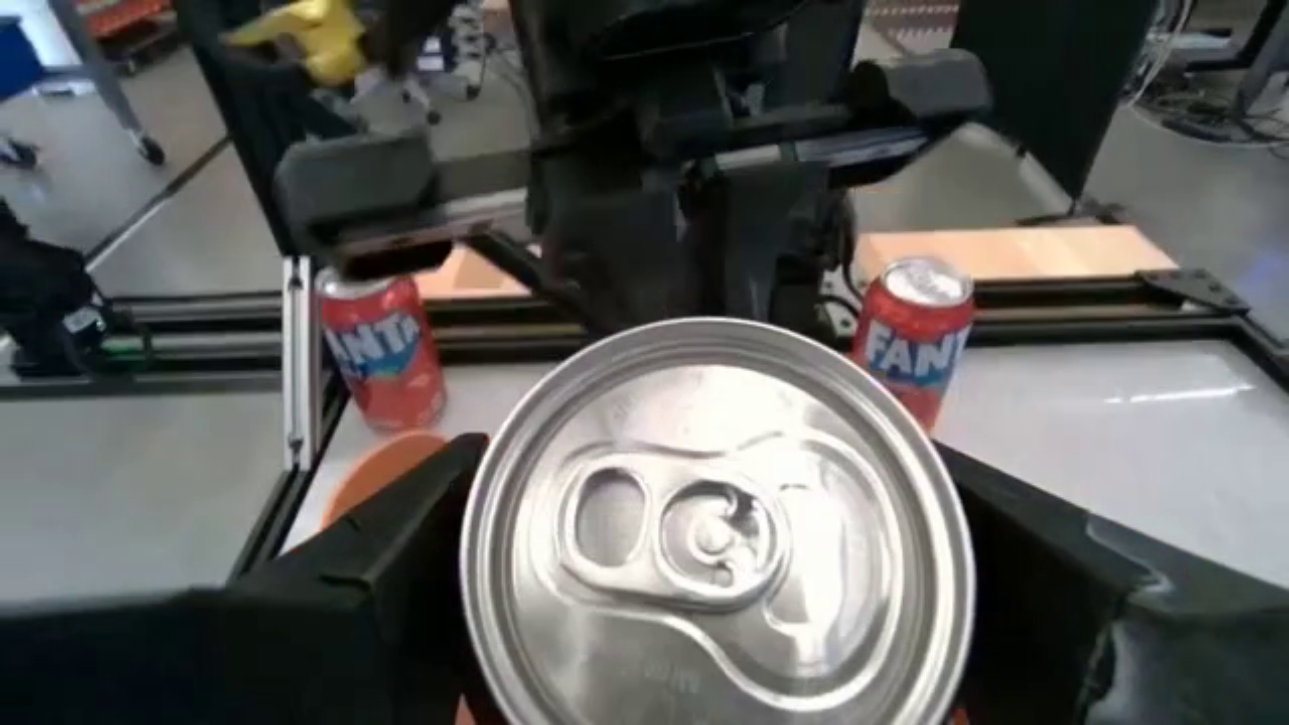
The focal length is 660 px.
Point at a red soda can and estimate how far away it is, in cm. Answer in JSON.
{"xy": [919, 305], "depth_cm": 38.7}
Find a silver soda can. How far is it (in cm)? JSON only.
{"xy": [718, 572], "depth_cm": 7.5}
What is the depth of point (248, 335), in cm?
61.2
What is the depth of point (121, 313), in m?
0.58
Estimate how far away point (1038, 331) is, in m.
0.56
